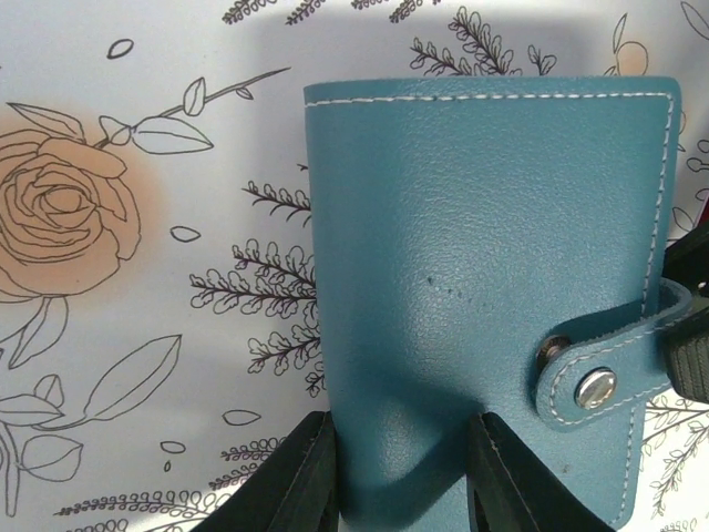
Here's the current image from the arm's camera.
The estimated depth of the point at (193,416) from the camera is 9.3cm.
The estimated depth of the point at (21,155) from the camera is 7.6cm.
The estimated depth of the point at (677,355) from the camera is 8.9cm.
